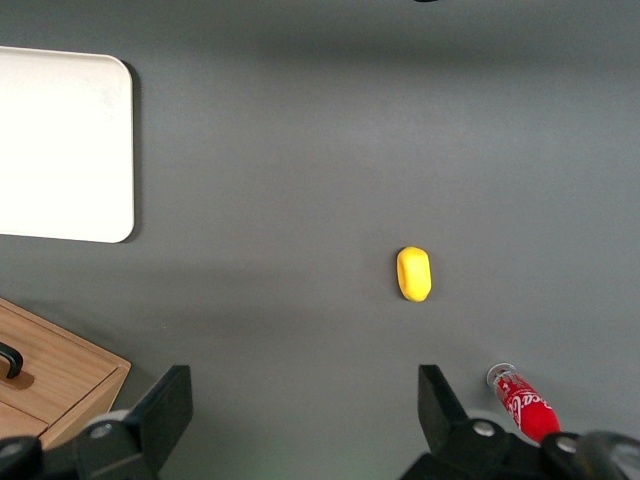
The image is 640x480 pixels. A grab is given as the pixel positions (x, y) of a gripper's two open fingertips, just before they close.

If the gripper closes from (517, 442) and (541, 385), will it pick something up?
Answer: Yes

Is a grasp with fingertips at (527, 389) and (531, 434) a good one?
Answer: Yes

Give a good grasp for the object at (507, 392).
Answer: [[505, 431], [558, 397]]

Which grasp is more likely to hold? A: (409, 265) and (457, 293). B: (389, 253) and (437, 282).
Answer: B

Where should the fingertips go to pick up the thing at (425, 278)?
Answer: [[390, 275], [433, 268]]

